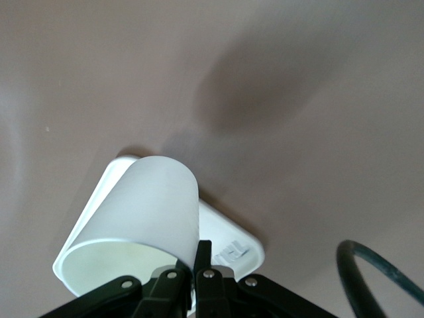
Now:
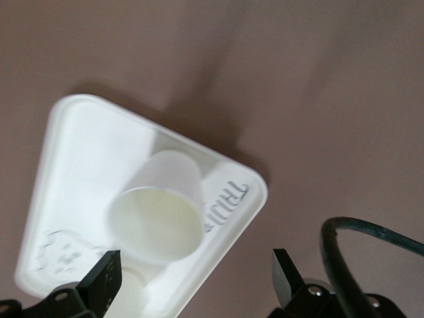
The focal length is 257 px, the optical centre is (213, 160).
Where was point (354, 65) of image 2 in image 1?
[353, 179]
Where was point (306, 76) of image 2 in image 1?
[311, 178]
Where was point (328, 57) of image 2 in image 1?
[332, 169]
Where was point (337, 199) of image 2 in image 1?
[324, 273]
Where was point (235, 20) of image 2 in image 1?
[258, 129]
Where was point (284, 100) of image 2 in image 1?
[289, 192]
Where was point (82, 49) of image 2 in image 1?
[134, 126]
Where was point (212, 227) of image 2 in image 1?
hidden
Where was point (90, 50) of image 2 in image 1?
[140, 127]
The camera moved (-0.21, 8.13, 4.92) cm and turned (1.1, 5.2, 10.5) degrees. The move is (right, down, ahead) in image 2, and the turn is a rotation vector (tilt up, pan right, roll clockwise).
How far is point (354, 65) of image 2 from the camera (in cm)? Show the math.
Match in image 1: (353, 179)
Lens distortion: small
Without the rotation = (353, 179) rotated by (-1.1, -5.2, -10.5) degrees = (326, 160)
Shift in y = 160 - 65 = 95 px
Pixels from centre = 160 - 160 = 0 px
Depth = (focal length * move down - pixels from centre * move ahead) / shift = (257 * 8.13 - 0 * 4.92) / 95 = (2089.41 - 0) / 95 = 2089.41 / 95 = 22.0 cm
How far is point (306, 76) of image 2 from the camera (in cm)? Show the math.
Match in image 1: (311, 178)
Lens distortion: small
Without the rotation = (311, 178) rotated by (-1.1, -5.2, -10.5) degrees = (287, 167)
Shift in y = 167 - 76 = 91 px
Pixels from centre = 167 - 160 = 7 px
Depth = (focal length * move down - pixels from centre * move ahead) / shift = (257 * 8.13 - 7 * 4.92) / 91 = (2089.41 - 34.44) / 91 = 2054.97 / 91 = 22.6 cm
